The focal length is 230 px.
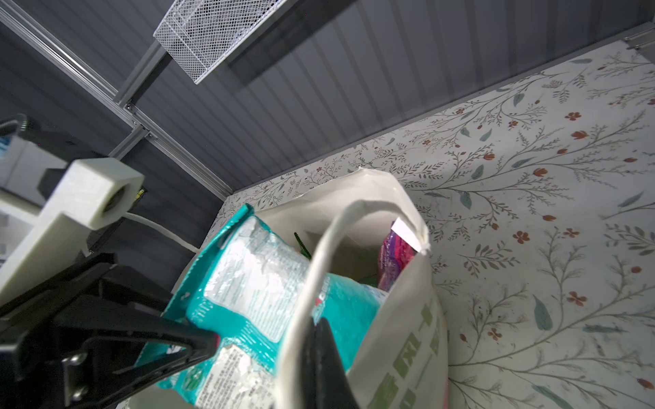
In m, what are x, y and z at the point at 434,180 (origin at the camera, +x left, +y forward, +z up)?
(-0.225, 0.433, 0.033)

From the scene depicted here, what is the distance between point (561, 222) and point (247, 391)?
390 millimetres

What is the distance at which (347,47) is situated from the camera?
513 millimetres

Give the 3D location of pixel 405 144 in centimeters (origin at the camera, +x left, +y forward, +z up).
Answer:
(-21.0, 53.4, 11.9)

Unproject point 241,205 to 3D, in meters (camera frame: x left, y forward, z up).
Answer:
(0.277, 0.863, -0.021)

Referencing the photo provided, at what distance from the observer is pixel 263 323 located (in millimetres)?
145

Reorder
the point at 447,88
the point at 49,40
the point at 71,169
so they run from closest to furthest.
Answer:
1. the point at 71,169
2. the point at 447,88
3. the point at 49,40

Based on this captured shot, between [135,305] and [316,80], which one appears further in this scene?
[316,80]

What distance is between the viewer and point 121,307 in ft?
0.45

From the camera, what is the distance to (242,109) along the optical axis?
0.70 m

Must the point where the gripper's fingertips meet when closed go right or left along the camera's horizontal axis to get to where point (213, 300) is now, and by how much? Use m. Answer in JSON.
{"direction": "left", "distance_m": 0.065}

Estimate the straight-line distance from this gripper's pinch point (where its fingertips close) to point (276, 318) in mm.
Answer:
58

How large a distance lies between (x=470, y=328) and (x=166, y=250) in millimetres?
877

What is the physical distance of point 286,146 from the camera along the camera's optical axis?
77.1 centimetres

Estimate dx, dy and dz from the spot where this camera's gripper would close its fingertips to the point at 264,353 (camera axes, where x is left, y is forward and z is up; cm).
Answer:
(3.1, 5.0, -4.1)

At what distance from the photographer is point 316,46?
524mm

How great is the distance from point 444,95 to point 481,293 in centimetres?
43.7

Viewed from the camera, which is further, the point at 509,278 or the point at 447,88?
the point at 447,88

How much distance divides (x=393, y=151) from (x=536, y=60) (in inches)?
12.35

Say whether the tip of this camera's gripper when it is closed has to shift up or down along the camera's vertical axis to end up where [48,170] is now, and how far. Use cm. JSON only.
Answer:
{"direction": "up", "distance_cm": 6.3}

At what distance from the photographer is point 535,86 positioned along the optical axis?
1.375ft

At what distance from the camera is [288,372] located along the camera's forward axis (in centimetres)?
7.1

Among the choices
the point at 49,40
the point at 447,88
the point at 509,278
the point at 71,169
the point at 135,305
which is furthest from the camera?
the point at 49,40

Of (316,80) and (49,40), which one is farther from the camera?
(49,40)

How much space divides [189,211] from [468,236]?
0.90 meters

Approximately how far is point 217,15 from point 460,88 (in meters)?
0.53

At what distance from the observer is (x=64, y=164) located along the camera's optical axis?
11.1 centimetres
